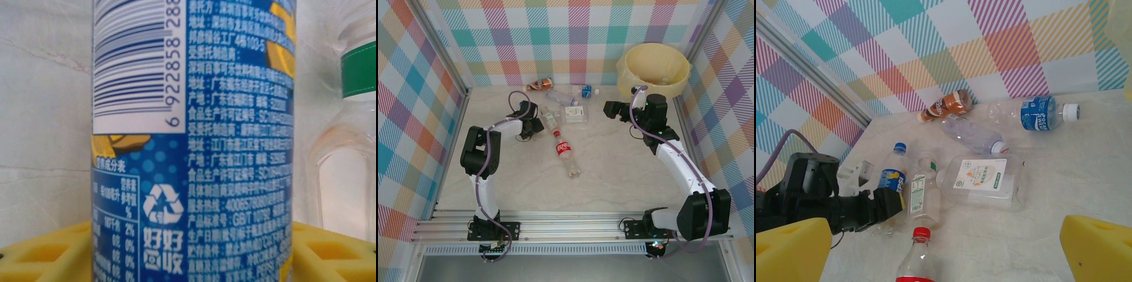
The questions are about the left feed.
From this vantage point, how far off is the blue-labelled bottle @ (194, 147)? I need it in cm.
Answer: Roughly 5 centimetres.
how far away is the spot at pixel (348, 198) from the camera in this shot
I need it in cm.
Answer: Roughly 12 centimetres.
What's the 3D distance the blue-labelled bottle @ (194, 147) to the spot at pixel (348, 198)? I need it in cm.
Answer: Roughly 12 centimetres.
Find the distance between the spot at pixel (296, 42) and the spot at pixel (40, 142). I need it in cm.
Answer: Roughly 12 centimetres.
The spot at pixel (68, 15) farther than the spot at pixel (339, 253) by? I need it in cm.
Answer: Roughly 2 centimetres.
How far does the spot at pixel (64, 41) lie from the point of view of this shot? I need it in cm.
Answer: Roughly 9 centimetres.
